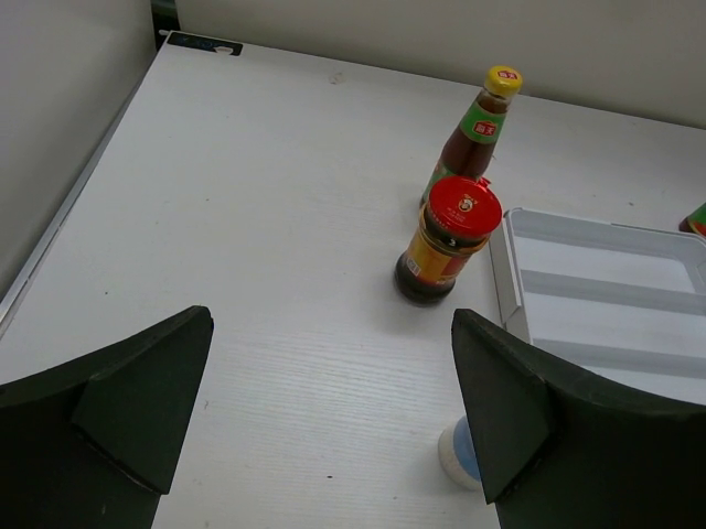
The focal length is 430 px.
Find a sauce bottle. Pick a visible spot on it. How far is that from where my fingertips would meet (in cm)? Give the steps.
Where the fingertips would meet: at (328, 317), depth ≈ 14.9 cm
Sauce bottle: at (467, 154), depth ≈ 44.6 cm
Ahead = object depth - fingertip depth = 44.6 - 14.9 = 29.7 cm
Right of the fingertips ≈ 13.2 cm
Down from the fingertips ≈ -13.4 cm
Total distance = sqrt(ahead^2 + right^2 + down^2) = sqrt(29.7^2 + 13.2^2 + (-13.4)^2) = 35.2 cm
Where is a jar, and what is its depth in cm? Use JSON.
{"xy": [461, 212], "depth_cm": 36.5}
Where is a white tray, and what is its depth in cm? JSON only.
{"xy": [609, 297], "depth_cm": 49.6}
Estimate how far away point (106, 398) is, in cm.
8.8
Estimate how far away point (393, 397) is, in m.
0.41
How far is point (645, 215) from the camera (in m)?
0.60
